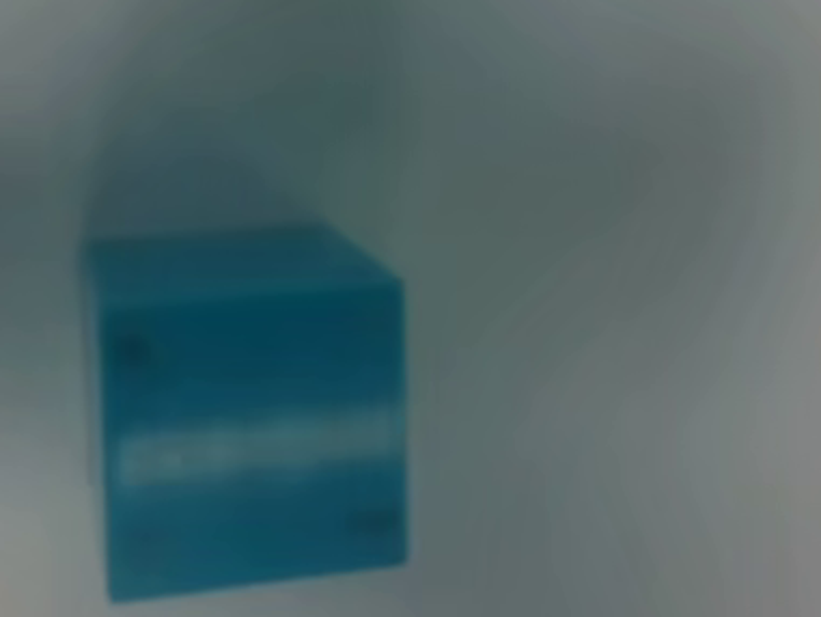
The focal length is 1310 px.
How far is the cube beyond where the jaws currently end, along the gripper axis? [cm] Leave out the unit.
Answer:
3.7
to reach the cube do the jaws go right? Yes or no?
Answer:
no
